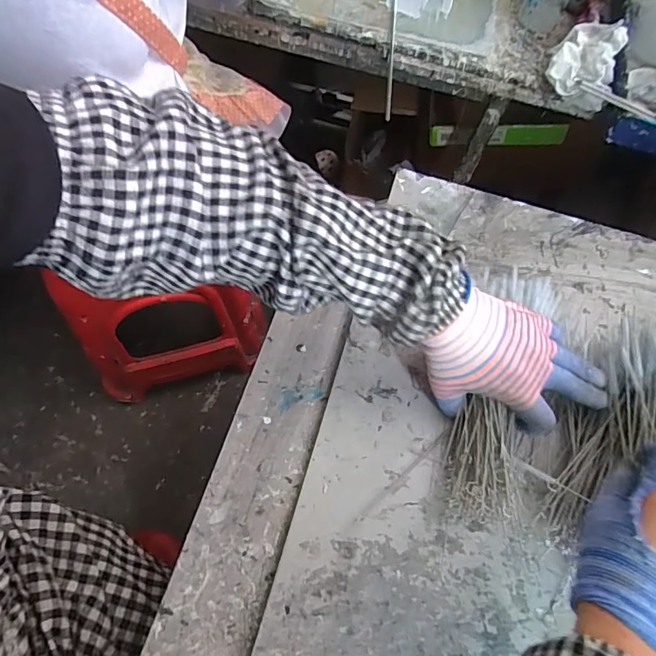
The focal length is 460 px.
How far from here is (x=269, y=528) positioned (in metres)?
0.39

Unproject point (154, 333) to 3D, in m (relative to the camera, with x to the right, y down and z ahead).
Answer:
(-0.453, 0.015, 1.197)

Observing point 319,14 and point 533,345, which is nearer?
point 533,345

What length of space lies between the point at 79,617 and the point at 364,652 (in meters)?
0.25

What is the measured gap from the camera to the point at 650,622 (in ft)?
0.82

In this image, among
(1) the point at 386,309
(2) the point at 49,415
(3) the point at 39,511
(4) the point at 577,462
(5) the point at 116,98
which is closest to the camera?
(5) the point at 116,98

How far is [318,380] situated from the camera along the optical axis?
447 millimetres

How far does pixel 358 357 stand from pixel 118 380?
754 millimetres

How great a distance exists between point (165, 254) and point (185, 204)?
0.04 m

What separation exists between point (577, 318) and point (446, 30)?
1.511 feet

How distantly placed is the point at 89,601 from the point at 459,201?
549 mm

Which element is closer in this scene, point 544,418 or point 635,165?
point 544,418

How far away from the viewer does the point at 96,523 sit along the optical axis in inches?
19.51

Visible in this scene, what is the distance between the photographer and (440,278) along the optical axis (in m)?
0.33

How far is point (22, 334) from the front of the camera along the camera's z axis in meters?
1.14

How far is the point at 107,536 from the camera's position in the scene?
48.5 centimetres

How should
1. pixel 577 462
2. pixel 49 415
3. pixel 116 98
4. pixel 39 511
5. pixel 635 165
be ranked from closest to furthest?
pixel 116 98
pixel 577 462
pixel 39 511
pixel 635 165
pixel 49 415

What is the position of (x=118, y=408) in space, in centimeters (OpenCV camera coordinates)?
(-49.5, 19.0, 108.4)

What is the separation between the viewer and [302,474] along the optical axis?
411 mm

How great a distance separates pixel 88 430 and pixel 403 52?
1000mm

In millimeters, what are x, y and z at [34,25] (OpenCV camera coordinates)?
(-230, -238, 360)

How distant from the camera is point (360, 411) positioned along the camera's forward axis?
426 mm

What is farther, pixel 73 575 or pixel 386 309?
pixel 73 575
